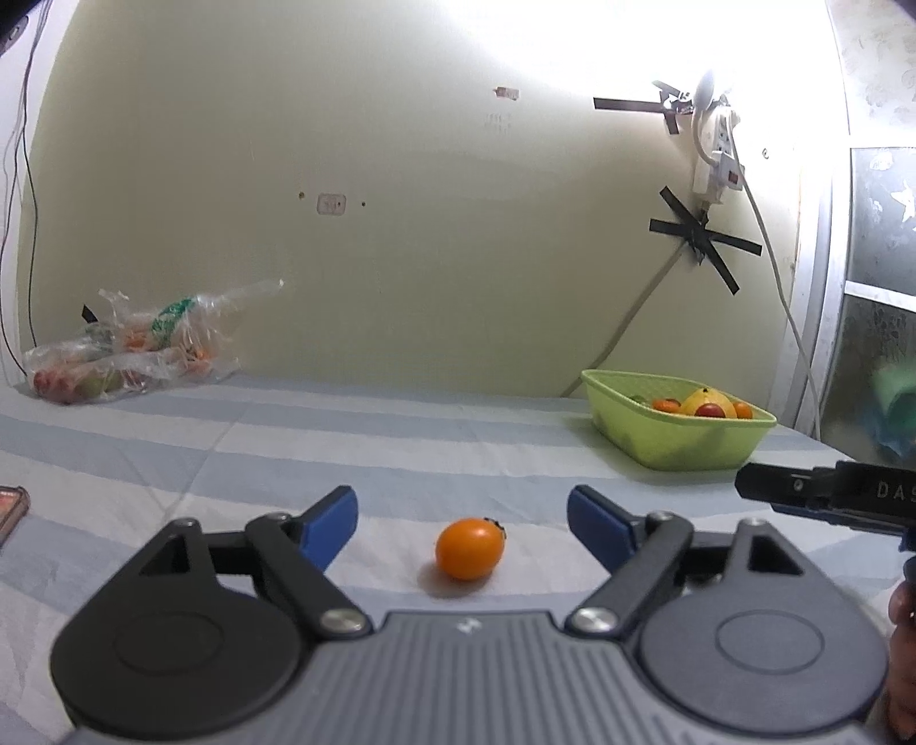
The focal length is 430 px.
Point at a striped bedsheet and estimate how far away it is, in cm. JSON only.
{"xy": [227, 454], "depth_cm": 27.8}
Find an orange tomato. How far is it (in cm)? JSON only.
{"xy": [469, 547], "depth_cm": 18.6}
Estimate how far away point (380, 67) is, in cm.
40.5
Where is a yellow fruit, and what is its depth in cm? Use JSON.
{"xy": [701, 396], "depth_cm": 36.1}
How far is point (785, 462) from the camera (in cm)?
37.2
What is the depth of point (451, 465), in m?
0.31
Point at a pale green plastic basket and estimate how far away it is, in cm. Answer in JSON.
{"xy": [659, 440], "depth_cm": 32.3}
